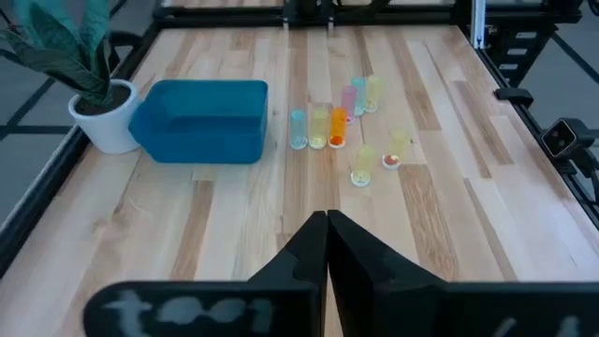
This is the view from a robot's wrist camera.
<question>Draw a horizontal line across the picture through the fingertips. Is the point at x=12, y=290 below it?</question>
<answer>Yep.</answer>
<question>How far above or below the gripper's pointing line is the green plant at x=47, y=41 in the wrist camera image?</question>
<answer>7.8 centimetres up.</answer>
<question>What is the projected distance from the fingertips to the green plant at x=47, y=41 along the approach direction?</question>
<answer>Still 28.3 centimetres.</answer>
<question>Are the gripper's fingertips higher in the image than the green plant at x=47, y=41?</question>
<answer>Nope.</answer>
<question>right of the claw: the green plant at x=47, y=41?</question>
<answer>Nope.</answer>
